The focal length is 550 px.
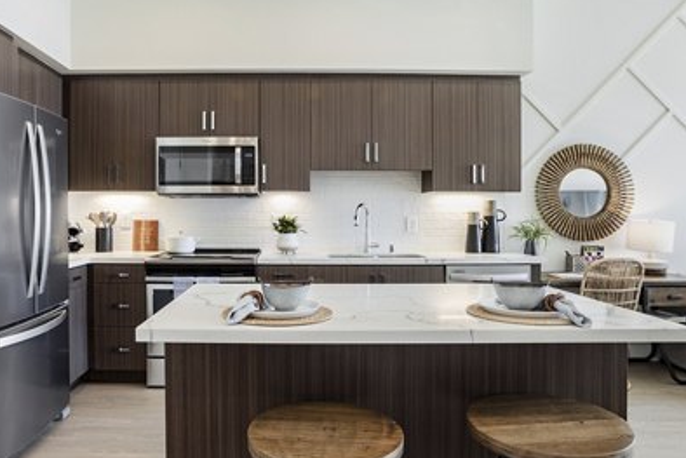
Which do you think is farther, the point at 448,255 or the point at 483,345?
the point at 448,255

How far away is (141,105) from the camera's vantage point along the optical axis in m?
4.05

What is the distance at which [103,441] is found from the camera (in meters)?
2.92

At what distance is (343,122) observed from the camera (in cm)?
418

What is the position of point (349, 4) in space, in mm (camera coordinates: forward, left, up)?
(4024, -39, 1662)

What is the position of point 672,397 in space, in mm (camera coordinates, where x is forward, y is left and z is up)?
(3934, -2151, -1100)

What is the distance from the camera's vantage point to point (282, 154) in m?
4.15

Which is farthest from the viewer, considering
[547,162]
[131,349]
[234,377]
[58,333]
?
[547,162]

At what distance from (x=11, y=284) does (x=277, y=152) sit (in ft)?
7.00

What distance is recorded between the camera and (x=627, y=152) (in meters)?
4.78

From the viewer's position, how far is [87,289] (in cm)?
383

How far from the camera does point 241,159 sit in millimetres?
4056

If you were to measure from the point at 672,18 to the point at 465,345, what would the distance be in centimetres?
428

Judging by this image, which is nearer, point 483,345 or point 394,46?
point 483,345

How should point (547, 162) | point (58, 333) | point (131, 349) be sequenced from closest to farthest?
1. point (58, 333)
2. point (131, 349)
3. point (547, 162)

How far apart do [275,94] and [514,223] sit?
2230 mm

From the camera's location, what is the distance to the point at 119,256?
12.8 ft

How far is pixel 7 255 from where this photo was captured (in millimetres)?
2477

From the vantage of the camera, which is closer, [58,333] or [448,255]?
[58,333]

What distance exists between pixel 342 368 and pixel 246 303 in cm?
40

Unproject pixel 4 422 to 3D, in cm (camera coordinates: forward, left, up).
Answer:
(248, 158, -90)

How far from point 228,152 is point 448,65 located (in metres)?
1.75

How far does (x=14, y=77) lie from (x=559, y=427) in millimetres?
3366
